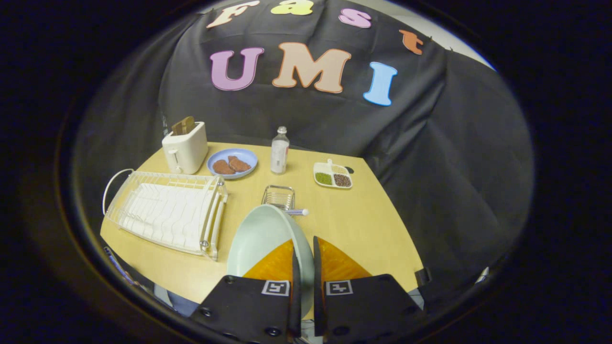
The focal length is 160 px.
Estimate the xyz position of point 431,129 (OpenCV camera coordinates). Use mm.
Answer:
(721, -333, 674)

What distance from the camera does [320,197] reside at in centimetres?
51.9

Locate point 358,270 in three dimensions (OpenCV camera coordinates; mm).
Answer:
(32, 69, 83)

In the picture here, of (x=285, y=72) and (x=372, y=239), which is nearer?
(x=372, y=239)

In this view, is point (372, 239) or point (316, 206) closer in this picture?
point (372, 239)

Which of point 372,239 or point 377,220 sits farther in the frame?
point 377,220

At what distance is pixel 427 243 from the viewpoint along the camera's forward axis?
2.114 feet

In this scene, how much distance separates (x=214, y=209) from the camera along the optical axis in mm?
371

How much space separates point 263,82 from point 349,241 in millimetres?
847

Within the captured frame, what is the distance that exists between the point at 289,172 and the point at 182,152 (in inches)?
16.57

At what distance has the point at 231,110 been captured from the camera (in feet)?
2.319

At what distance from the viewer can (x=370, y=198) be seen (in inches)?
21.47

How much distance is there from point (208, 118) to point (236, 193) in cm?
63.4

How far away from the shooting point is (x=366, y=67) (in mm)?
559

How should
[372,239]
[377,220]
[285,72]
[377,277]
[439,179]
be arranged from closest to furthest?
1. [377,277]
2. [372,239]
3. [377,220]
4. [285,72]
5. [439,179]

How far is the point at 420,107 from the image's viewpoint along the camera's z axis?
64.9 centimetres

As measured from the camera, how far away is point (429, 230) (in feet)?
2.183

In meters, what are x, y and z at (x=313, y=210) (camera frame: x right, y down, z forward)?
(0.010, 0.113, 0.462)

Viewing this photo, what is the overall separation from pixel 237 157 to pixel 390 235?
66.8 centimetres

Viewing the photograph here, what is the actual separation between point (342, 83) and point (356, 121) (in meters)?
0.244

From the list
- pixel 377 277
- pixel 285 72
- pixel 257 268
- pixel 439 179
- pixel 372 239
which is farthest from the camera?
pixel 439 179

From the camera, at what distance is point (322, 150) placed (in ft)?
2.851

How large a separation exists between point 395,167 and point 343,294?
1.025 metres
